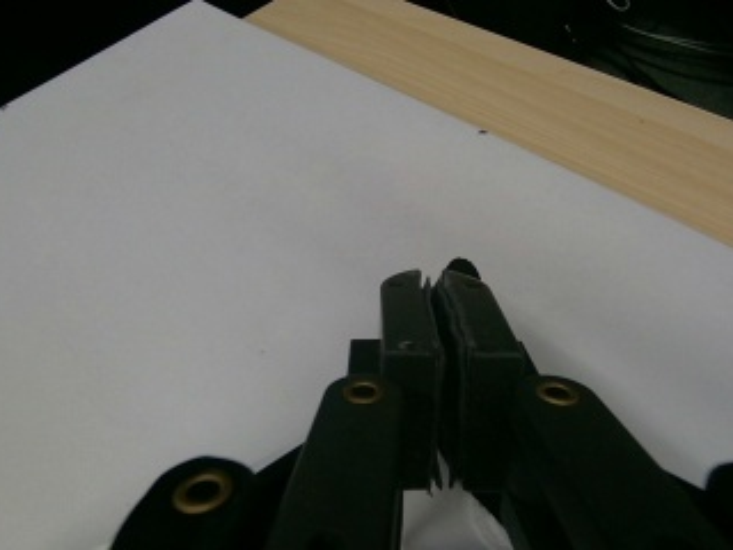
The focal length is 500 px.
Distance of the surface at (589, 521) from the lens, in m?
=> Roughly 0.049 meters.
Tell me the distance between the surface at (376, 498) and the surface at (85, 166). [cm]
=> 22.1 centimeters
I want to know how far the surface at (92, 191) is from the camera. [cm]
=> Maybe 21.1 centimeters.
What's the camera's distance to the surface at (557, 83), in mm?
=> 257 millimeters, roughly.
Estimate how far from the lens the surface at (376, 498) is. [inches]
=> It's 2.0 inches away.
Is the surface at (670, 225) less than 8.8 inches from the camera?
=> Yes.
